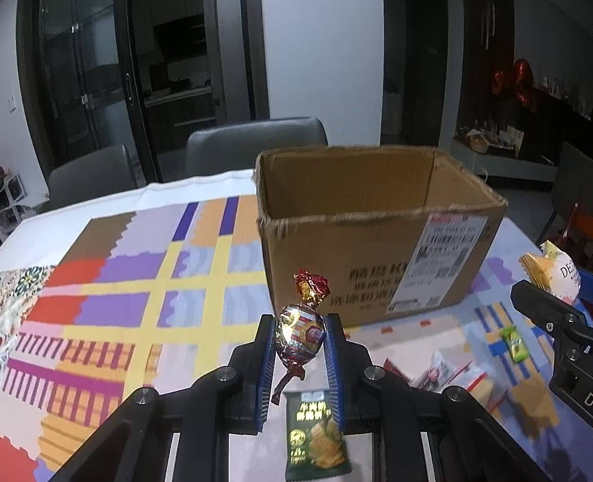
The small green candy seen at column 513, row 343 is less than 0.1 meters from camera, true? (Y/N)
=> N
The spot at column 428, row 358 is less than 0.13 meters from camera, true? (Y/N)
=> N
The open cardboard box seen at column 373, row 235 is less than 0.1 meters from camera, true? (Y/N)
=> N
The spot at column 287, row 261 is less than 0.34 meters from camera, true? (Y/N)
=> Y
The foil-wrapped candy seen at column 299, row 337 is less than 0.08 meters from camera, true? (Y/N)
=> N
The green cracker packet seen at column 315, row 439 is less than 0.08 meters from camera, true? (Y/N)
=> N
